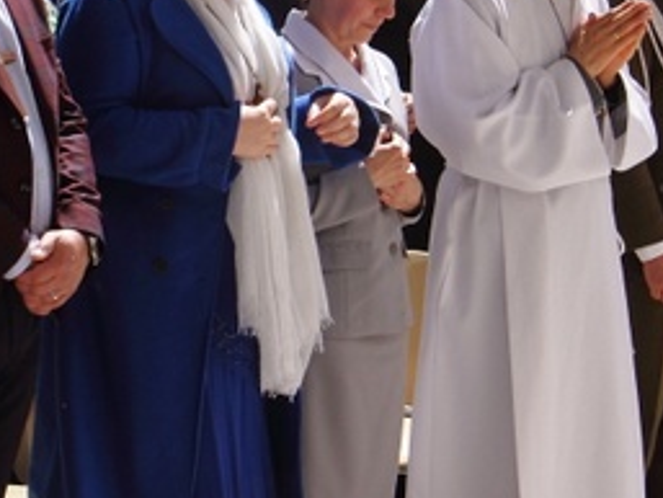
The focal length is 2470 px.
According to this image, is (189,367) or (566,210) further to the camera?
(566,210)

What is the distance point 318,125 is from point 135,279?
0.65 m

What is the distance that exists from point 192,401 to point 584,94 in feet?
4.78

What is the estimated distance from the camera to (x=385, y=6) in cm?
602

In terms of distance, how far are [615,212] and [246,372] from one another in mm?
1591

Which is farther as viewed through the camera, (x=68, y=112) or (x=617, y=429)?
(x=617, y=429)

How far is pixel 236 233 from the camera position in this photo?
5469 mm

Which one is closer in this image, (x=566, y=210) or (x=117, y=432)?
(x=117, y=432)

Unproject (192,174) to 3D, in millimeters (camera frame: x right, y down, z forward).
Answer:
(-300, -161, 5308)

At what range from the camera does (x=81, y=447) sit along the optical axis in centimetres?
535

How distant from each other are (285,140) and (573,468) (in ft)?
4.52

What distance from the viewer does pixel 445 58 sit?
6.31 m

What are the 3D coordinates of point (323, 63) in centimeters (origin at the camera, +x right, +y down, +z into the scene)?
(-2, -45, 599)

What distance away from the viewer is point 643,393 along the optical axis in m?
6.82

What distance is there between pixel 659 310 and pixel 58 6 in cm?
185

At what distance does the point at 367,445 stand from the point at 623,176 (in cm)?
128

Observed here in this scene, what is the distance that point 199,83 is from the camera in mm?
5426

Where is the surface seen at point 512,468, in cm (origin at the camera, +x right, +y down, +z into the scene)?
(46, 56, 634)

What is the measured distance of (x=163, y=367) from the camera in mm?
5340

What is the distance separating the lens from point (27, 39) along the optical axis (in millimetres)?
5023

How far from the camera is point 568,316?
20.7ft
